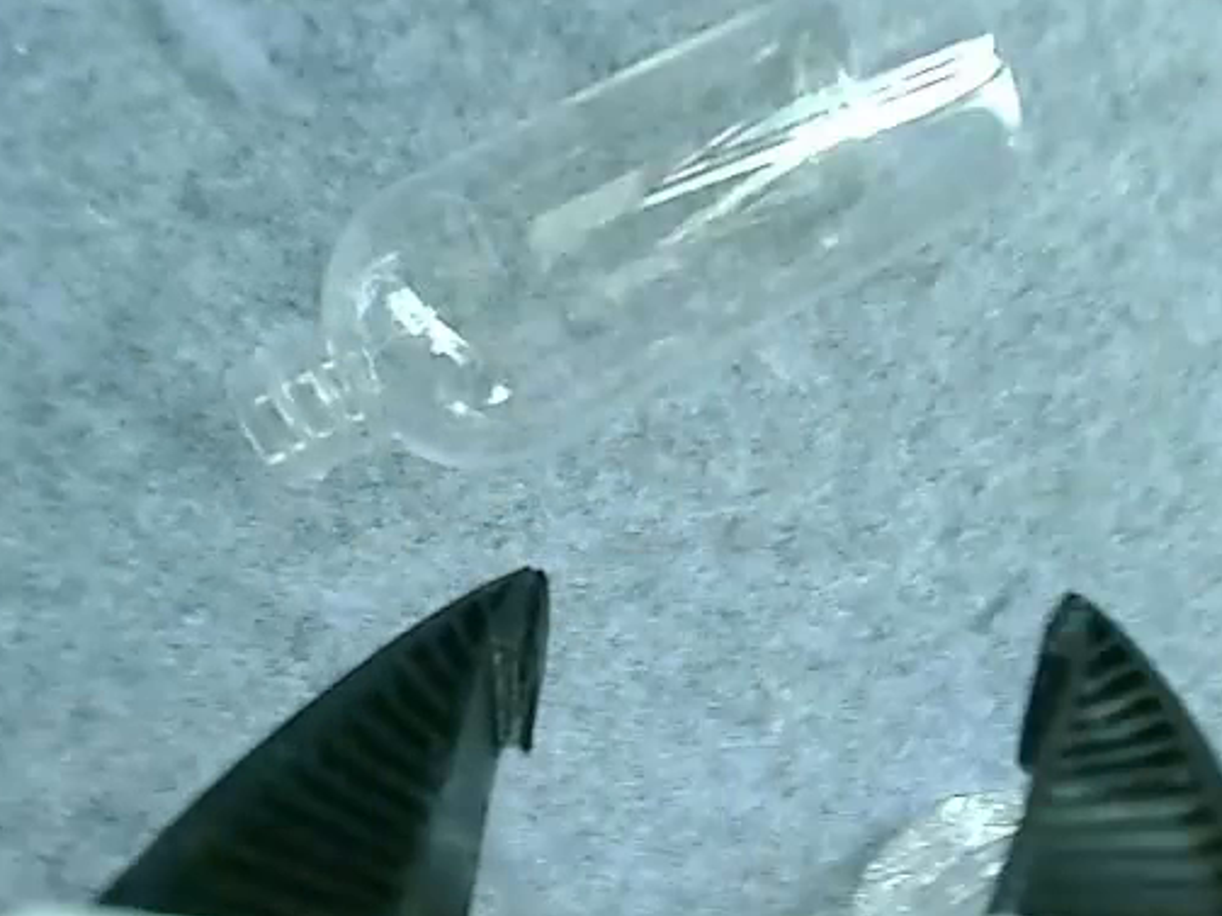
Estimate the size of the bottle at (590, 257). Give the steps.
True size ≈ 13.7 cm
Edges: (243, 431), (999, 53)
Apparent size = sqrt((999 - 243)^2 + (431 - 53)^2) = 845 px
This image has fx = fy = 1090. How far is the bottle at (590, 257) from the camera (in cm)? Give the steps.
Depth = focal length * true size / apparent size = 1090 * 13.7 / 845 = 17.7 cm
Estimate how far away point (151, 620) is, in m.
0.173
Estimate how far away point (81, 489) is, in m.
0.159
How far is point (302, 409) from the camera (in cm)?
16.7
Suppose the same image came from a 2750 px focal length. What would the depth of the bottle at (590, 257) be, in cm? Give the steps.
Depth = focal length * true size / apparent size = 2750 * 13.7 / 845 = 44.6 cm
